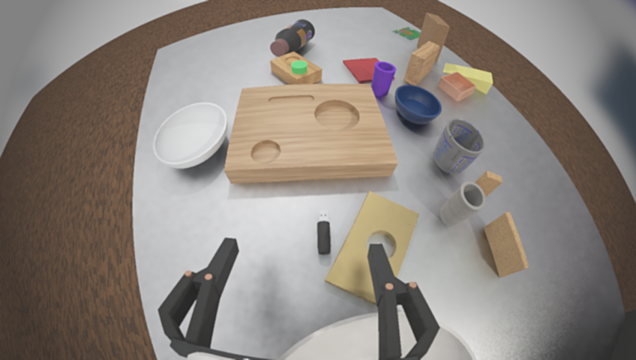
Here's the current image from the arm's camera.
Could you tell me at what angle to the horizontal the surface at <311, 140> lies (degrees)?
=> 0
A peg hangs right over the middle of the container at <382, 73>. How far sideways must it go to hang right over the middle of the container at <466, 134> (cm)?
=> 14.5
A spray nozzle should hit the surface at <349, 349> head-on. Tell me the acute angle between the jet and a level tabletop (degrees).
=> 57
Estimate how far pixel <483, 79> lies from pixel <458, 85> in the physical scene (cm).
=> 6.5
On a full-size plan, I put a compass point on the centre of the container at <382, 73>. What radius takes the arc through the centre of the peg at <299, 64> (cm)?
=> 12.1
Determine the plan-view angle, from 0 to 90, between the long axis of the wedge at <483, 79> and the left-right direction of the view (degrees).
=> 30
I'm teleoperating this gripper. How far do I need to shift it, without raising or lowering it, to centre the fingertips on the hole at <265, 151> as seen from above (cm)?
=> 10.9
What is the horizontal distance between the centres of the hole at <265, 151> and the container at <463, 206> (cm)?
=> 20.4
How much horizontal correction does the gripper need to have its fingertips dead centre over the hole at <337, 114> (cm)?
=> 16.1
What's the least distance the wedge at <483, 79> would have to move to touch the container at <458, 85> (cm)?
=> 0.9
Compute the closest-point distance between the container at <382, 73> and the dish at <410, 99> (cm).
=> 1.2
